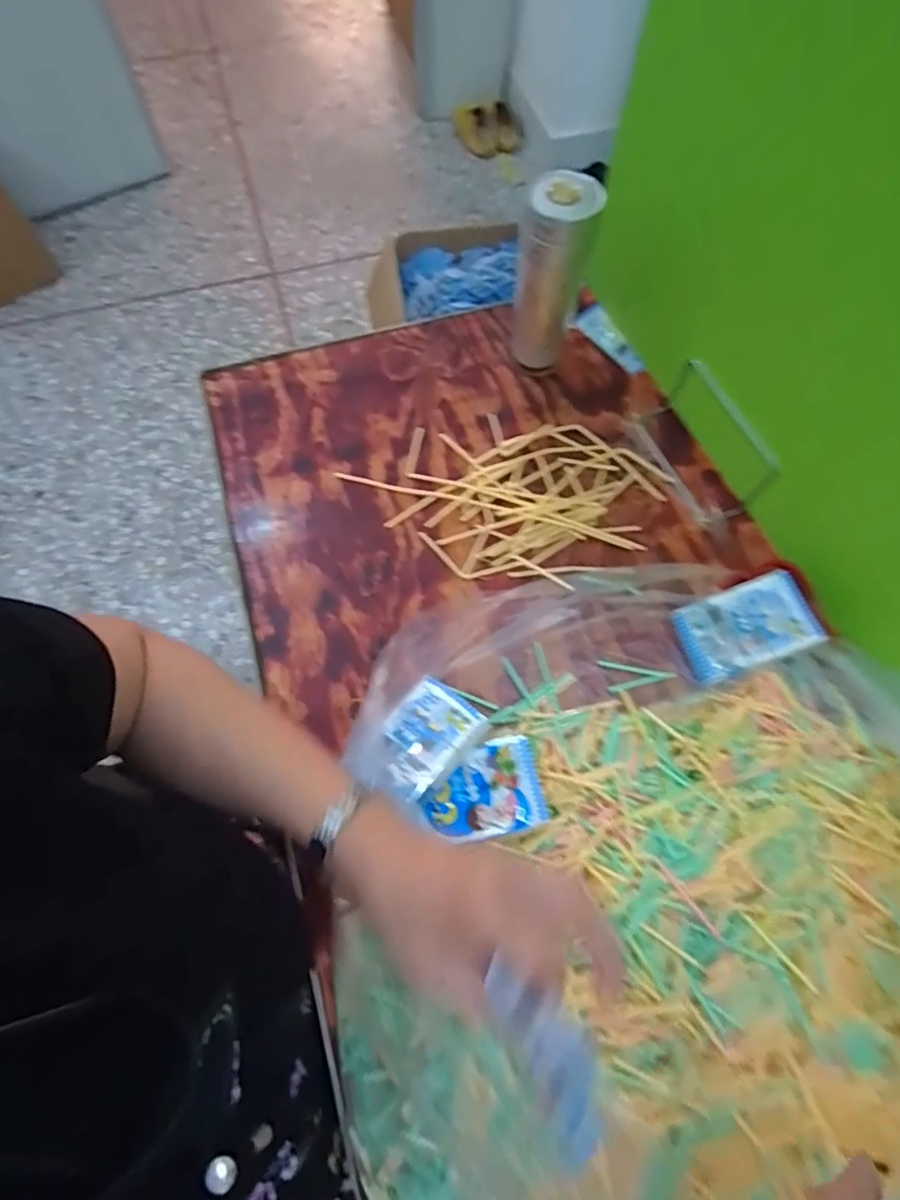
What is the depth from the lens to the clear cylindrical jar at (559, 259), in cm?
56.2
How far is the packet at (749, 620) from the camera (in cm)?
50.2
